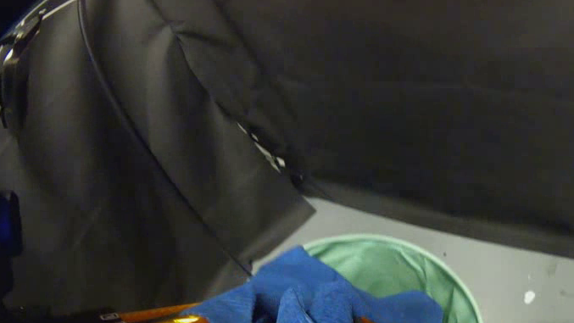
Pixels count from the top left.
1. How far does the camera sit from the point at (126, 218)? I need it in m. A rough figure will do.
0.81 m
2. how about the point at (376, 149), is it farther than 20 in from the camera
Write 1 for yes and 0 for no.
1
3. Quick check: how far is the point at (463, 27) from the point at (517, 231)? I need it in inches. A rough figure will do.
30 in
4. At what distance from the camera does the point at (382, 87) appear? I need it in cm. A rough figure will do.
63 cm
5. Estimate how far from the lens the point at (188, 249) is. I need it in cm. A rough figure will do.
91 cm
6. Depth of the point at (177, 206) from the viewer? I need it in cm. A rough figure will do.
87 cm
